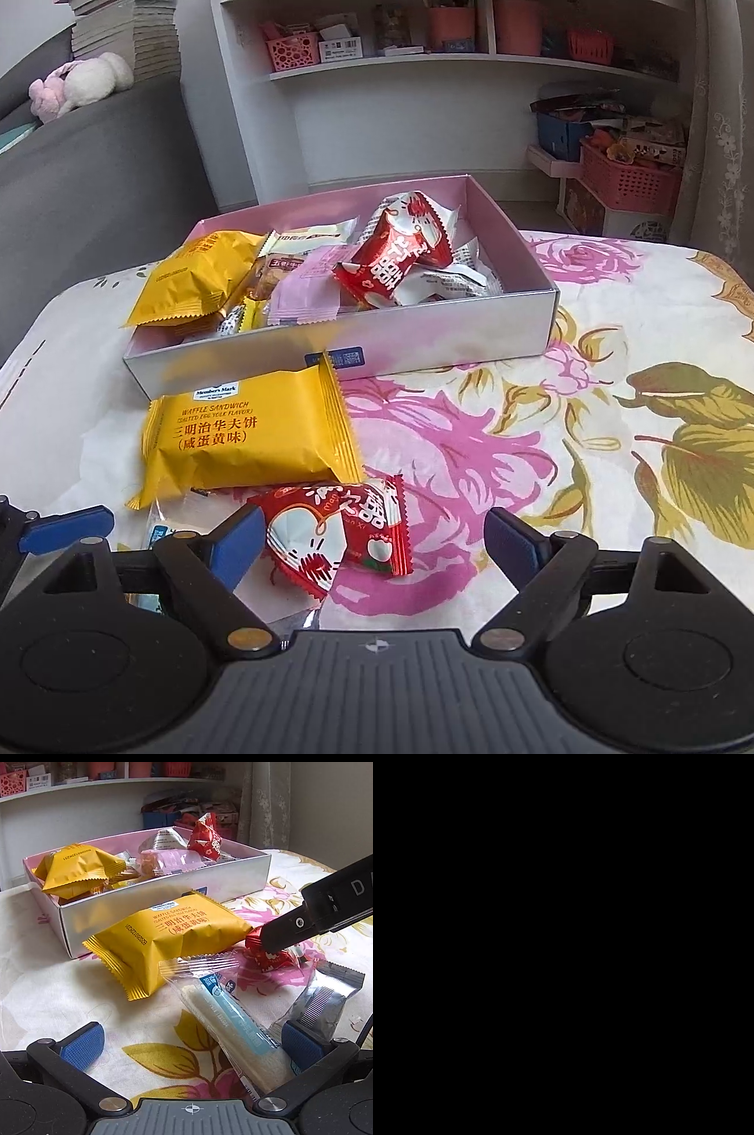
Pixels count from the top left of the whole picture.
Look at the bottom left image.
I'd like the distance from the camera to point (2, 958). 200 mm
Point (273, 884) is how far from the camera? 352 mm
Along the camera's optical axis, how much farther is point (257, 794) than point (99, 1093)? 724 mm
Estimate the camera's range to point (189, 1039). 150 mm
the depth at point (300, 1090)? 62 mm
